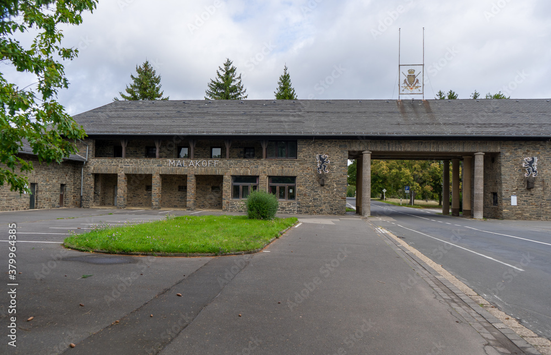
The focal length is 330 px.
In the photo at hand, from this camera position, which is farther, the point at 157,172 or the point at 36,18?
the point at 157,172

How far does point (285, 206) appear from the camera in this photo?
2622cm

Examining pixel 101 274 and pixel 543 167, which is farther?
pixel 543 167

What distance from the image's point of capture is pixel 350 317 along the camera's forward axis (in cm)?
434

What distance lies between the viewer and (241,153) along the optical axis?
94.4ft

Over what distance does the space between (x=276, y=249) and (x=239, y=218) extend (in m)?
7.74

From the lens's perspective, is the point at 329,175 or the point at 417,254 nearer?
the point at 417,254

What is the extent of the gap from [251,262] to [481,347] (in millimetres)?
4735

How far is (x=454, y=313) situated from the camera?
15.2ft

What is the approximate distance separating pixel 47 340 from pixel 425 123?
28.6 metres

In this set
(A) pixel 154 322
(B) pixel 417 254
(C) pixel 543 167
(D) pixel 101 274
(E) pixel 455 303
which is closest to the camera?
(A) pixel 154 322

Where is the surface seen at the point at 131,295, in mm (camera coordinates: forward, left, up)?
(4969, 2185, -1788)

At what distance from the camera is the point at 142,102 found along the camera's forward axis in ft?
112

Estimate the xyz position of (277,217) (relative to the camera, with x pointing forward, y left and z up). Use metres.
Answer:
(19.38, -0.11, -2.38)

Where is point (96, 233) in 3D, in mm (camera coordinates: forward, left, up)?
(9969, 5457, -1693)

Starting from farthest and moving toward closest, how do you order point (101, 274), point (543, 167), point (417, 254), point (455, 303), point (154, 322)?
point (543, 167)
point (417, 254)
point (101, 274)
point (455, 303)
point (154, 322)

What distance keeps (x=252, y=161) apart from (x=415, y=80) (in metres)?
18.7

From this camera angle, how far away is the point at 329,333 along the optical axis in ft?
12.6

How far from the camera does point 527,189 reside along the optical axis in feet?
82.7

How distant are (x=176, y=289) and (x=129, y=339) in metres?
1.78

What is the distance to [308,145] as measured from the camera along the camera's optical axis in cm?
2630

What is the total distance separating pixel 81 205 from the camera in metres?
27.5

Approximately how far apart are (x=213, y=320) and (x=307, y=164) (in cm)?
2253
